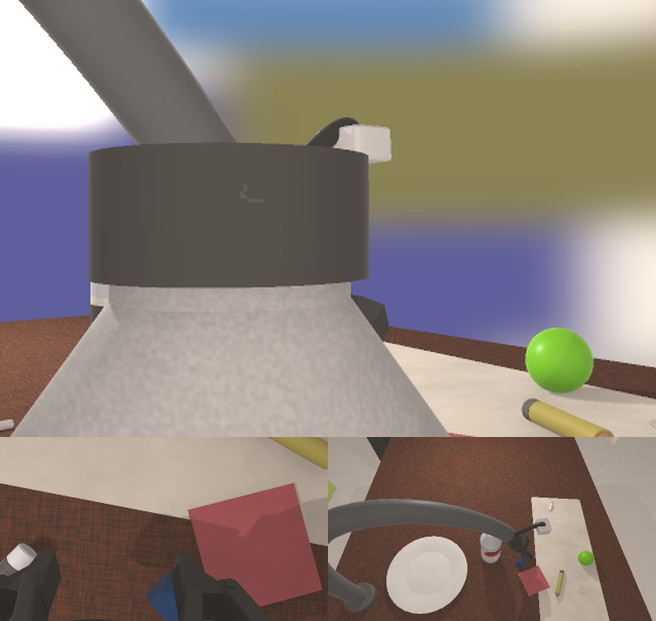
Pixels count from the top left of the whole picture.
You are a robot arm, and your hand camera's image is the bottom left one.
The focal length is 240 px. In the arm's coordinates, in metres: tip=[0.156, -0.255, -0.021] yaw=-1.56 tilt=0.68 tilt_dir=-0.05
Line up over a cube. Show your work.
Cube: at (164, 600)
Where the gripper would land, going straight down: (118, 557)
Error right in the image ≈ 0.031 m
Error up in the image ≈ -0.024 m
Image right, in the arm's axes = (cos(yaw), sin(yaw)) = (cos(-1.56), sin(-1.56)) = (0.011, -1.000)
Image up, in the arm's axes = (-sin(yaw), cos(yaw)) = (1.000, 0.011)
Move = error right × image right + error up × image up = 0.031 × (0.011, -1.000) + (-0.024) × (1.000, 0.011) = (-0.024, -0.031) m
Goal = tip + move = (0.156, -0.255) + (-0.024, -0.031) = (0.132, -0.286) m
Distance to move = √((-0.024)² + (-0.031)²) = 0.039 m
Lined up to begin with (within 0.02 m)? 0.039 ≥ 0.02, so no
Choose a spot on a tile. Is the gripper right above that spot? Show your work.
Tile: at (258, 544)
Where the gripper would land, going straight down: (118, 557)
Error right in the image ≈ 0.103 m
Error up in the image ≈ 0.011 m
Image right, in the arm's axes = (cos(yaw), sin(yaw)) = (cos(-1.56), sin(-1.56)) = (0.011, -1.000)
Image up, in the arm's axes = (-sin(yaw), cos(yaw)) = (1.000, 0.011)
Move = error right × image right + error up × image up = 0.103 × (0.011, -1.000) + 0.011 × (1.000, 0.011) = (0.012, -0.103) m
Goal = tip + move = (0.156, -0.255) + (0.012, -0.103) = (0.168, -0.358) m
Distance to move = √(0.012² + (-0.103)²) = 0.104 m
Lined up (within 0.02 m)? 0.104 ≥ 0.02, so no
